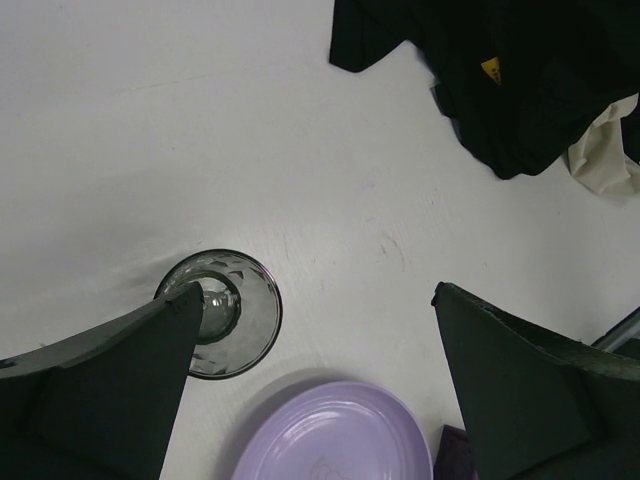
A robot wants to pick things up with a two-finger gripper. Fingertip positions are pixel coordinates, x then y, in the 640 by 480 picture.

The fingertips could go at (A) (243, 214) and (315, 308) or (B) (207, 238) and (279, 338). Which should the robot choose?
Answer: B

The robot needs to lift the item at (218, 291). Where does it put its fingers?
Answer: [[190, 320], [289, 282]]

